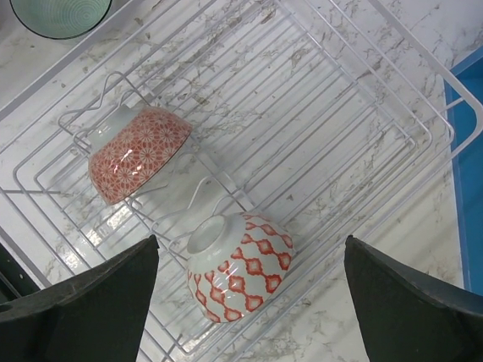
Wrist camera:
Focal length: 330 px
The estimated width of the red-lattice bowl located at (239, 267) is 104 millimetres.
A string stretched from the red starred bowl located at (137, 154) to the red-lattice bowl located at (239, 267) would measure 130 millimetres.
